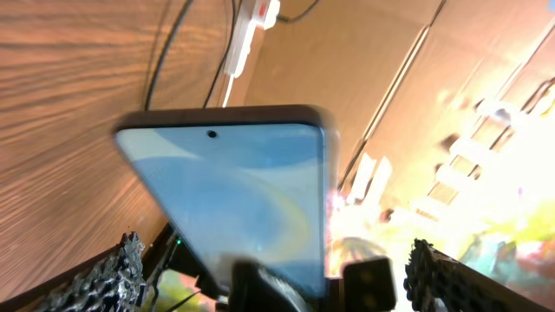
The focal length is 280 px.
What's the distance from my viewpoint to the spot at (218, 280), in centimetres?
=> 18.1 cm
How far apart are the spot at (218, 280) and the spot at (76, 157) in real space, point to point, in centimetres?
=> 13.5 cm
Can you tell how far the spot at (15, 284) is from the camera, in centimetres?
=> 19.0 cm
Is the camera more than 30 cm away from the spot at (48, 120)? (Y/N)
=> N
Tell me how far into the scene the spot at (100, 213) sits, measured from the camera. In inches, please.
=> 10.5 in
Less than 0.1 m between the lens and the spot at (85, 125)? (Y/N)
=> N
